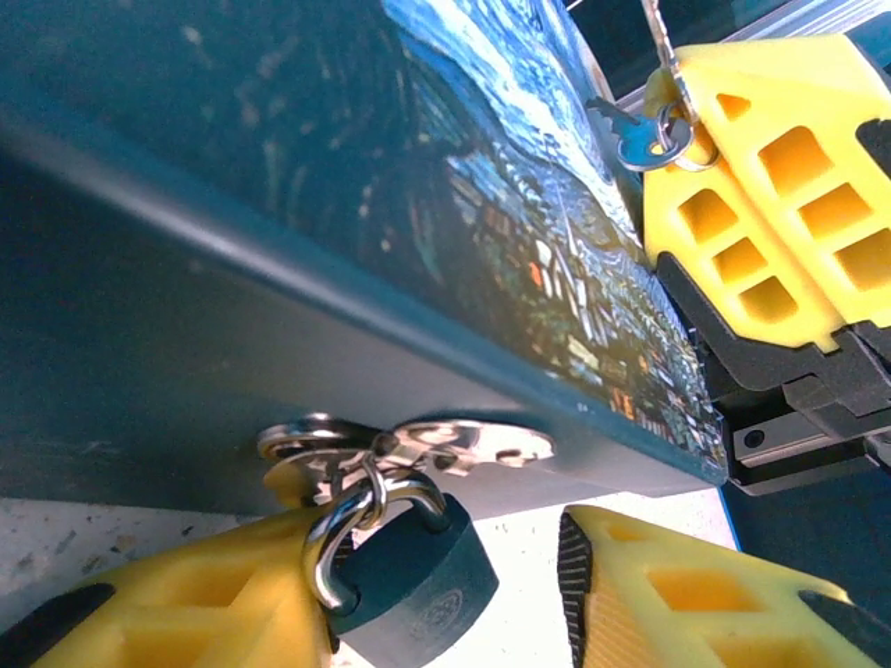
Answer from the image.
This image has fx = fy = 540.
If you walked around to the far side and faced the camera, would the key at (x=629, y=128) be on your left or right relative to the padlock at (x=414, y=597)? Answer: Left
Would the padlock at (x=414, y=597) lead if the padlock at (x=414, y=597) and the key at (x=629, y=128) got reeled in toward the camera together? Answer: Yes
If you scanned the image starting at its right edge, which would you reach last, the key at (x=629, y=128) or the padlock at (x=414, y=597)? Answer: The padlock
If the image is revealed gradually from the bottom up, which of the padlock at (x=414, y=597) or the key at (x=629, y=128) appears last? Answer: The key
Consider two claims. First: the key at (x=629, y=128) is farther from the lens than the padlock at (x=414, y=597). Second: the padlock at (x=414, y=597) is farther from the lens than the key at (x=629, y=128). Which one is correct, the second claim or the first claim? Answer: The first claim
